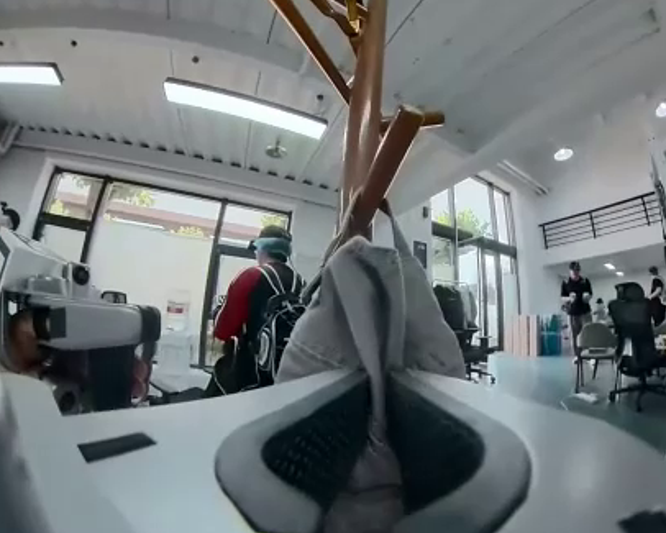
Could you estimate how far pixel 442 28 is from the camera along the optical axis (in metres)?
1.039

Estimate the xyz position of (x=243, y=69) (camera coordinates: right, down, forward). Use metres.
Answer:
(-0.758, -1.485, 1.592)

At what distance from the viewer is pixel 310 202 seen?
3.532m

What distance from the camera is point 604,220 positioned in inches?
156.88

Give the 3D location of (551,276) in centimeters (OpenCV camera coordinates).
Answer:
(617.3, 39.6, 538.5)

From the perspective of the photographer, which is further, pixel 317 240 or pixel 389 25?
pixel 317 240

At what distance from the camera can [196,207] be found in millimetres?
3275

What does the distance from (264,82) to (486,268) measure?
519.5 cm

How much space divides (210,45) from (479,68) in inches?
72.58

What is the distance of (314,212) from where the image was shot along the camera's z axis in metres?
3.594

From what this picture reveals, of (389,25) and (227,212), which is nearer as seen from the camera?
(389,25)

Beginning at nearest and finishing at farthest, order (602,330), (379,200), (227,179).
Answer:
(379,200), (602,330), (227,179)

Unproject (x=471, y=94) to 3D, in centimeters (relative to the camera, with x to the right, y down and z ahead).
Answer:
(105.0, -137.8, 149.4)

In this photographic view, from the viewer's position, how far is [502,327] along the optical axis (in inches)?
189.26

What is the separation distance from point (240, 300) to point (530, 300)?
6555 mm

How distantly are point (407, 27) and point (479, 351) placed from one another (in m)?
3.540

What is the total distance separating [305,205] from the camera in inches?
140.41

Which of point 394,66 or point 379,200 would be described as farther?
point 394,66

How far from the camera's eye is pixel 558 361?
126.23 inches

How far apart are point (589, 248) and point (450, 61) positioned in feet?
22.572

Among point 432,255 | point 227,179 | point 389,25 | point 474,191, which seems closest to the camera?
point 389,25

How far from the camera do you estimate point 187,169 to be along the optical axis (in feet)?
9.519

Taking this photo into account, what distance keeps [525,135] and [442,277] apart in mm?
3231
